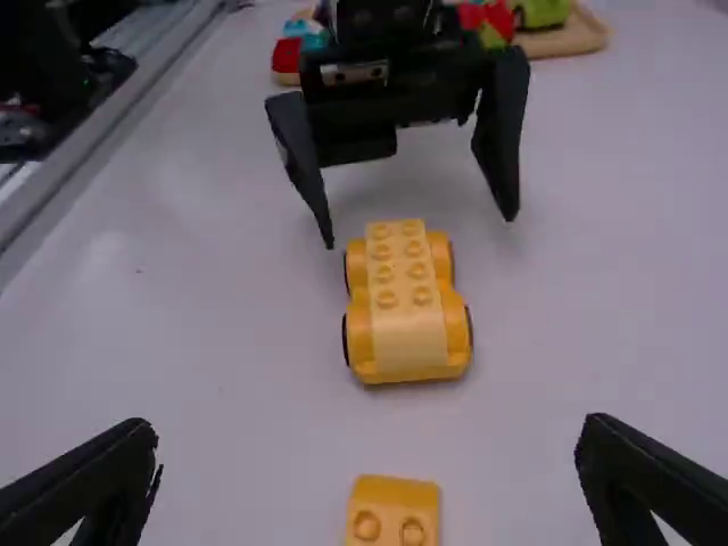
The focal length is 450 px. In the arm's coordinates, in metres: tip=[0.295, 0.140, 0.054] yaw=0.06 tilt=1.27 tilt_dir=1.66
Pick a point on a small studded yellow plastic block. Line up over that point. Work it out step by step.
Small studded yellow plastic block: at (393, 511)
Where the gripper would land: below the image
Gap right in the image: about 0.000 m
Gap up in the image: about 0.013 m
Image right, in the arm's axes = (cos(yaw), sin(yaw)) = (cos(0.06), sin(0.06)) = (0.998, 0.060)
Image up, in the arm's axes = (-sin(yaw), cos(yaw)) = (-0.060, 0.998)
Move = gap right * image right + gap up * image up = 0.000 * (0.998, 0.060) + 0.013 * (-0.060, 0.998) = (-0.001, 0.013) m
Goal = tip + move = (0.295, 0.140) + (-0.001, 0.013) = (0.294, 0.153) m
Distance to move = sqrt((-0.001)^2 + 0.013^2) = 0.013 m
Lined up before moving (within 0.02 m)? 0.013 < 0.02, so yes
